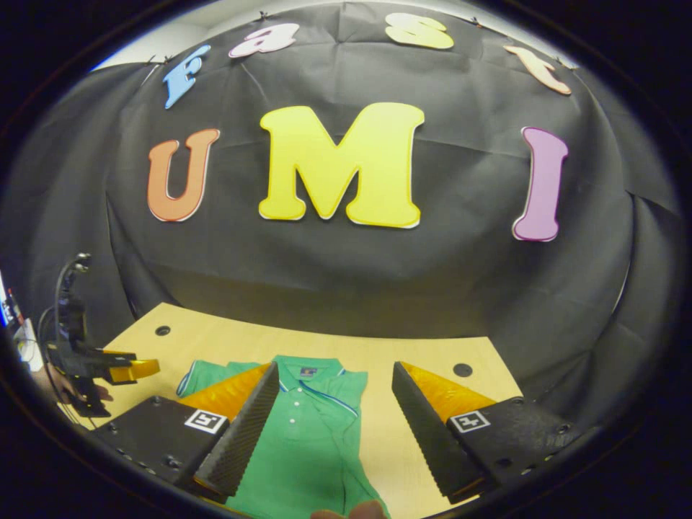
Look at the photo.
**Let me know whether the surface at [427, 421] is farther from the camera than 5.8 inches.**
No

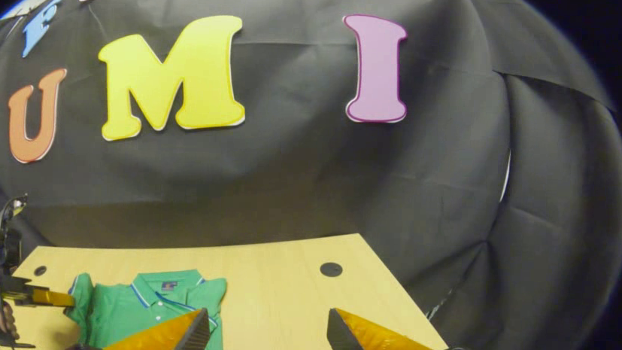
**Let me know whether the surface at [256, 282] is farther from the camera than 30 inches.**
No

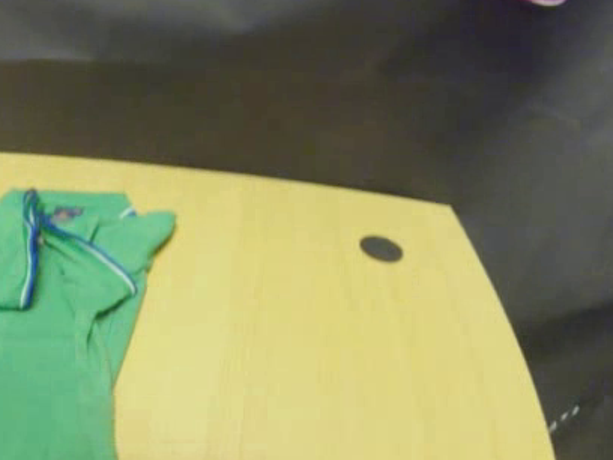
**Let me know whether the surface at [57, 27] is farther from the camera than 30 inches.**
No

